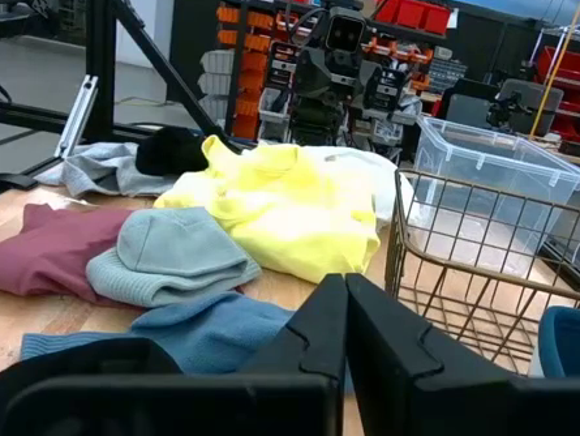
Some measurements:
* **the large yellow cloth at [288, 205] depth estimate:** 46 cm
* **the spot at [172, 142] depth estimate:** 58 cm
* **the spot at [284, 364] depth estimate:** 6 cm
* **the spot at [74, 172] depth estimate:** 50 cm
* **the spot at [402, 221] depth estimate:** 33 cm
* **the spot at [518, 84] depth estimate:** 290 cm
